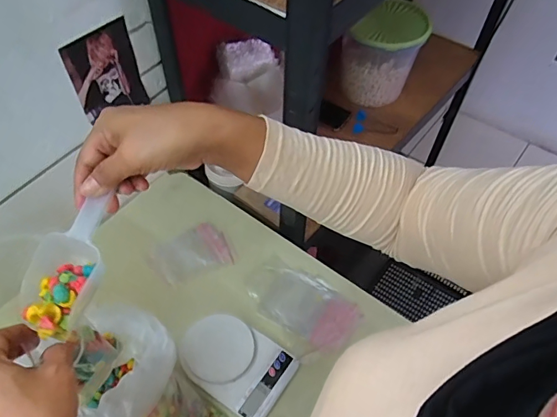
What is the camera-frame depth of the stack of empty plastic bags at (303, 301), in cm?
78.1
